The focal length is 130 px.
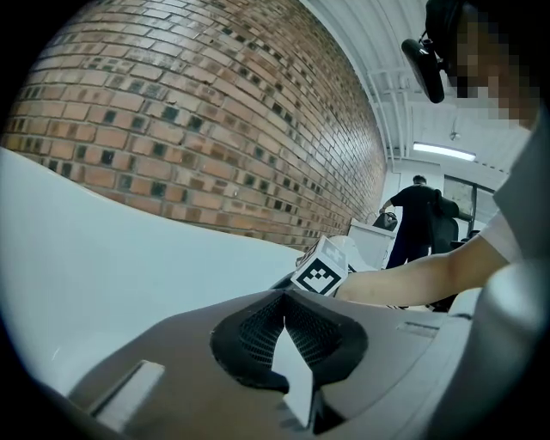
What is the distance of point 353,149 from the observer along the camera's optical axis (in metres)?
1.02

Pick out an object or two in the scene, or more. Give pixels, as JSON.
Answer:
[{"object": "person", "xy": [420, 215]}]

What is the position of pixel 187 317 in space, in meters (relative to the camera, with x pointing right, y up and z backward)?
(-0.053, -0.058, -0.057)

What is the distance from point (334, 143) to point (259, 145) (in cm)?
63.3

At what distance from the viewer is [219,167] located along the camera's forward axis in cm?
41.3

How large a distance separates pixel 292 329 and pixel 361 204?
1.77 metres

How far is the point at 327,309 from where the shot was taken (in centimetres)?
6.8

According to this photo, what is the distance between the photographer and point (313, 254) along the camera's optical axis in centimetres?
18.5

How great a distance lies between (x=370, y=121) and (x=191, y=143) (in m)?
2.08

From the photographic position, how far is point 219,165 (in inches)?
16.22

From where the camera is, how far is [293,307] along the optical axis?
0.09 meters

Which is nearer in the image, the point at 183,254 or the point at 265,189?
the point at 183,254

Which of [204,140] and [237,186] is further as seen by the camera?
[237,186]

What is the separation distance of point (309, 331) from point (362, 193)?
68.23 inches

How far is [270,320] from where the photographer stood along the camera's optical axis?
82mm

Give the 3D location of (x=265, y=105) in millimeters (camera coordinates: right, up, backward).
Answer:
(-47, 484, -437)

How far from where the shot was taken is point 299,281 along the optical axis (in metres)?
0.19

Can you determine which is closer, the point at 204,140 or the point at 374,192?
the point at 204,140
